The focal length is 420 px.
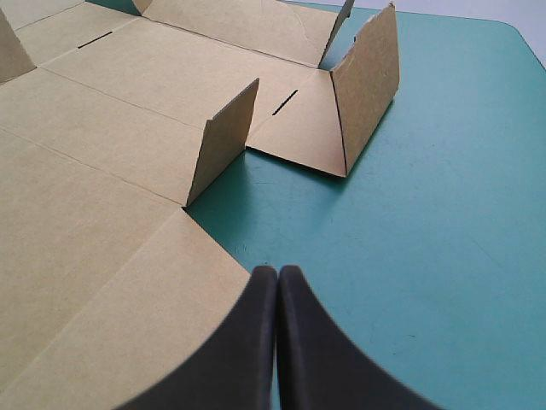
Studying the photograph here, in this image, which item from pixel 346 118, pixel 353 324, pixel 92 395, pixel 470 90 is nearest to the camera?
pixel 92 395

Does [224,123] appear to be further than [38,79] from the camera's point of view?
No

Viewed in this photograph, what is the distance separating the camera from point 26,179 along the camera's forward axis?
0.352 meters

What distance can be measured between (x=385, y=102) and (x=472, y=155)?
10.5 cm

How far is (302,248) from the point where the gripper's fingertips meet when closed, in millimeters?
204

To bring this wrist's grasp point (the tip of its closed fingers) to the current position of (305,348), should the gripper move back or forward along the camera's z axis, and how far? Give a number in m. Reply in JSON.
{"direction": "back", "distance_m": 0.044}

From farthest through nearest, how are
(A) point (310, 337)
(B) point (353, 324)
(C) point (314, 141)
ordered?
(C) point (314, 141), (B) point (353, 324), (A) point (310, 337)

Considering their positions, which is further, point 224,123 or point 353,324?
point 224,123

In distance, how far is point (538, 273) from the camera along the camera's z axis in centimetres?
32.7

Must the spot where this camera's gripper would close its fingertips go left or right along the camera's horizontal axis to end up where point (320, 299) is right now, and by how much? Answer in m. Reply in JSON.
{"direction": "right", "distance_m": 0.033}

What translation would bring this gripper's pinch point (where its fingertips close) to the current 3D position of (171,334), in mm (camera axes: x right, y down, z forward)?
(-65, 62, 144)

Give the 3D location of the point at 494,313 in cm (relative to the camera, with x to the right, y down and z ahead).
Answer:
(15.6, 9.0, 29.9)

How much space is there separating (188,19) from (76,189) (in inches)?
13.15

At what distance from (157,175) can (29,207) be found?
100mm

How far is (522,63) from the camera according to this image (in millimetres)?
587

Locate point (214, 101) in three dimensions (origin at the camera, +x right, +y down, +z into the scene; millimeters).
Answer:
(-62, -91, 460)

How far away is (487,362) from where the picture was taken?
27.2 cm

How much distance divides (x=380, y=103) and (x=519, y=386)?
0.281m

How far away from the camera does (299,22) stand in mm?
579

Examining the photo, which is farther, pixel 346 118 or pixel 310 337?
pixel 346 118

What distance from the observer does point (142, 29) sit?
566 mm

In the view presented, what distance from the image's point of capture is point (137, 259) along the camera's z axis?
30.5 cm

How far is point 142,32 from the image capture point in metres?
0.562

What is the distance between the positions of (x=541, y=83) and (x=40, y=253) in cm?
59.9

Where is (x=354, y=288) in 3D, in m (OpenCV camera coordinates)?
(0.059, 0.074, 0.303)

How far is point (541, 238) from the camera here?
354mm

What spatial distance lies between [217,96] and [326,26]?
0.666ft
